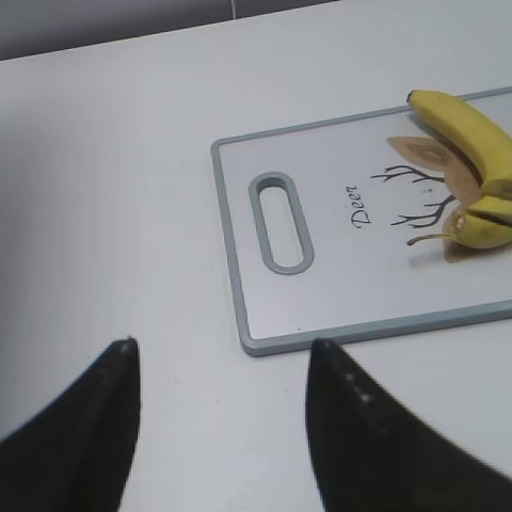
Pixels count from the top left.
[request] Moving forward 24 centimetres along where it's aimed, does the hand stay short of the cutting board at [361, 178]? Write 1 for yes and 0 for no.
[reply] 1
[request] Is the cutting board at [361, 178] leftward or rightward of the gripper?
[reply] right
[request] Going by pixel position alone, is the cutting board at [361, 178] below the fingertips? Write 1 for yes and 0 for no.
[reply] 0
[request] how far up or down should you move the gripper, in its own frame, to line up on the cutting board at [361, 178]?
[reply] down by 4.0 centimetres
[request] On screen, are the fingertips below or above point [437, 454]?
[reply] above
